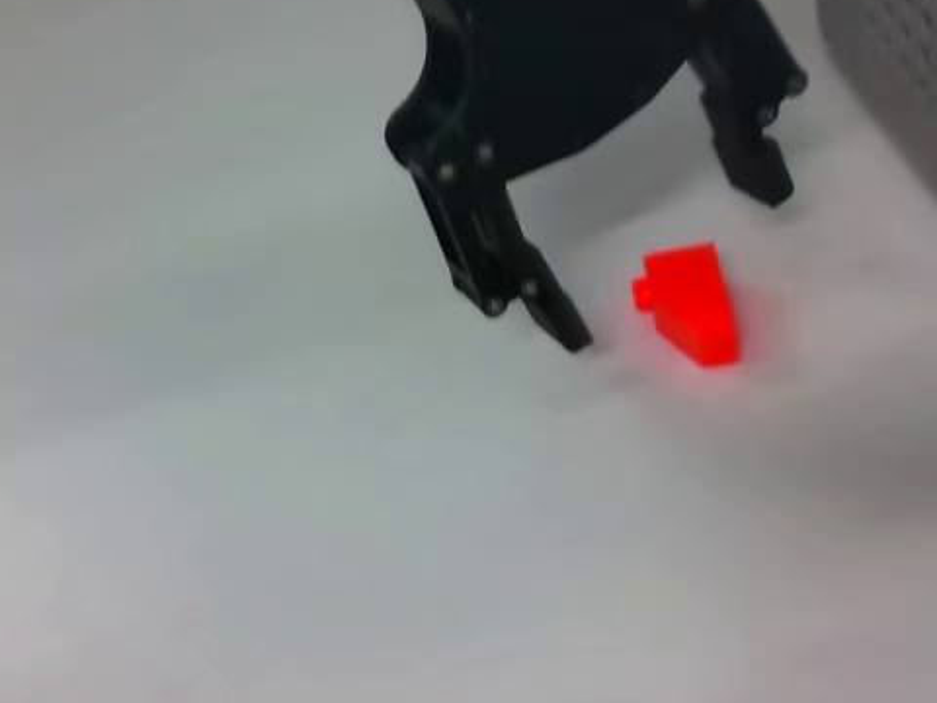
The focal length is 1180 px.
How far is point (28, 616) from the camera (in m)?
0.329
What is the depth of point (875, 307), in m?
0.310
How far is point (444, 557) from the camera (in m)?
0.300
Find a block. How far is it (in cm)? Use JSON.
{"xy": [693, 305], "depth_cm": 31.0}
